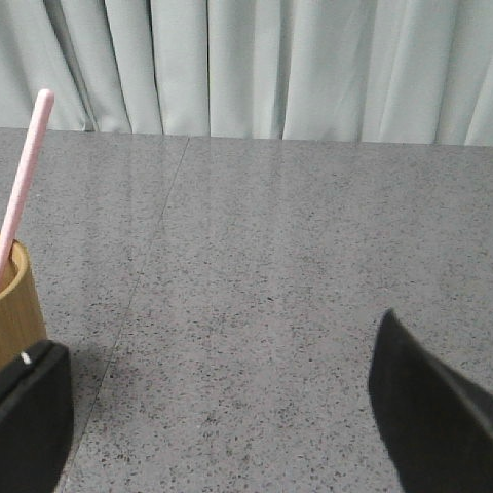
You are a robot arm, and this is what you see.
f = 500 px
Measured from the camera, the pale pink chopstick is 26.8 cm away.
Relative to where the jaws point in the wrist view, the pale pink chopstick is 4.5 cm up.
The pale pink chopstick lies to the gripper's left.
